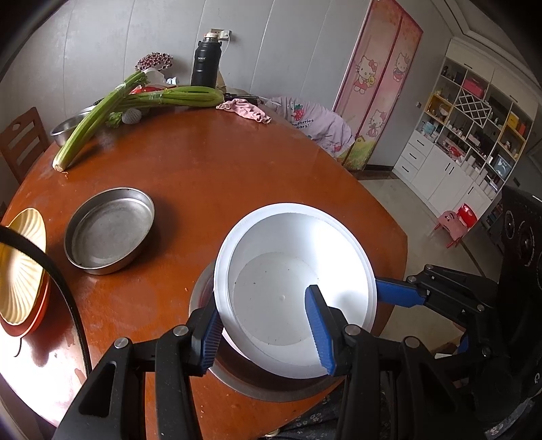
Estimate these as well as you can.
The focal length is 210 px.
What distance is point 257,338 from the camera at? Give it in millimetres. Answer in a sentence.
The z-distance from the camera to point 257,338 is 129 mm.
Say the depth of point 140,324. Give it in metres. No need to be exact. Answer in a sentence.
Point 140,324 sits 0.16 m from the camera.
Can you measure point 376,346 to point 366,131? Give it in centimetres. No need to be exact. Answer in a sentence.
The real-world distance between point 376,346 and point 366,131 is approximately 231 cm.
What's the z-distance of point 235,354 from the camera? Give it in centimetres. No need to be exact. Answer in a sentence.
The distance from the camera to point 235,354 is 13 cm.
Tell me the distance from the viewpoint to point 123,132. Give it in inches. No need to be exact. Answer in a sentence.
The depth of point 123,132 is 16 in.
